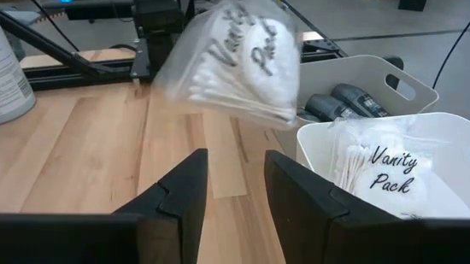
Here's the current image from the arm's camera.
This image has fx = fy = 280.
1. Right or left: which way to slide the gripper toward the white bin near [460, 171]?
Right
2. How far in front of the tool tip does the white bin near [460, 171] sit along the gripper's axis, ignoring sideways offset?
0.170 m
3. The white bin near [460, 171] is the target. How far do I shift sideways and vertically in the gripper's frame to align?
Right: 0.264 m, down: 0.114 m
